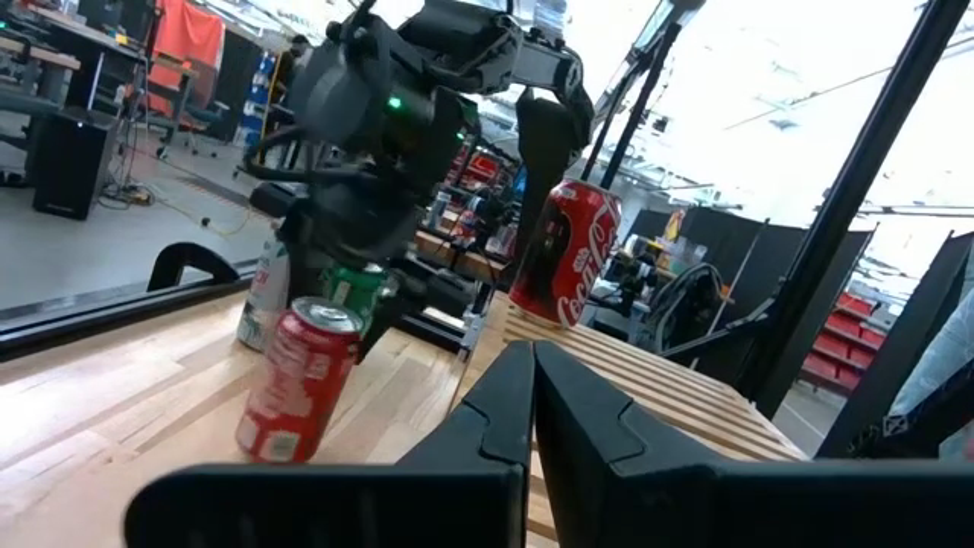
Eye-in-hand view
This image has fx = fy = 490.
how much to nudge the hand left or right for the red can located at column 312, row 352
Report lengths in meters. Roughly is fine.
left: 0.15 metres
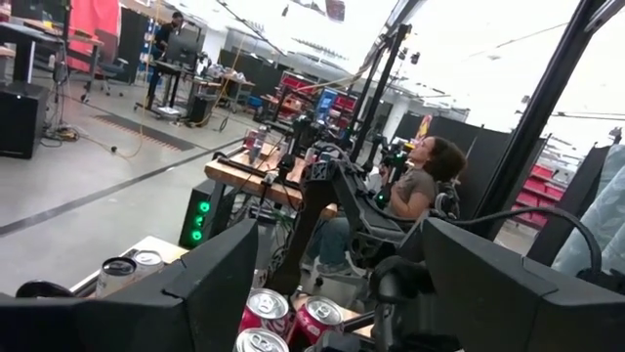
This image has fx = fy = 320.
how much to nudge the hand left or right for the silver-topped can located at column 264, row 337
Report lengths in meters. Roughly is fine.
left: 0.06 metres
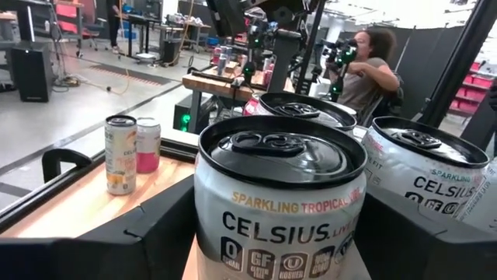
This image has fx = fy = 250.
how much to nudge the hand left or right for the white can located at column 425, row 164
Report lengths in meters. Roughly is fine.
right: 0.07 metres
